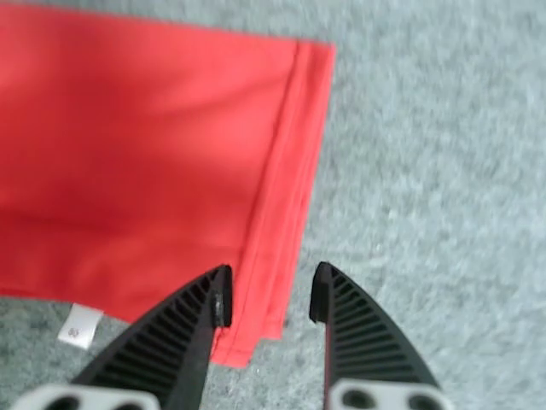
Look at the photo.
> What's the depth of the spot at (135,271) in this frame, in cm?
17.5 cm
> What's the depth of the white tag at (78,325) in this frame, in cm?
18.2 cm
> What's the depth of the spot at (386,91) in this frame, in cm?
19.5 cm
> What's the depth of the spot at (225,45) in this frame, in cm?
18.8 cm
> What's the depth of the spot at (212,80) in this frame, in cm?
18.6 cm
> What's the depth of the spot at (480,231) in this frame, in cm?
19.0 cm
